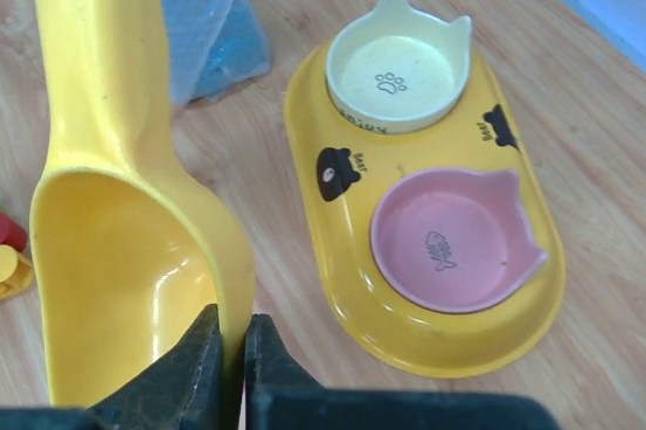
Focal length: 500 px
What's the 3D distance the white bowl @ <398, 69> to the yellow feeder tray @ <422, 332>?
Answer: It comes to 25.9 centimeters.
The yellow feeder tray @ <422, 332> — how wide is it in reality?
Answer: Around 20.1 centimeters, I'd say.
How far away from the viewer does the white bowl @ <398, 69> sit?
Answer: Close to 48.6 centimeters.
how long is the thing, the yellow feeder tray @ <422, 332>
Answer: Best guess, 34.3 centimeters.
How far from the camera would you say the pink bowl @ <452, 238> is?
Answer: Around 43.6 centimeters.
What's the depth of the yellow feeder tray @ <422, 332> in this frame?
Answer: Estimated at 39.4 centimeters.
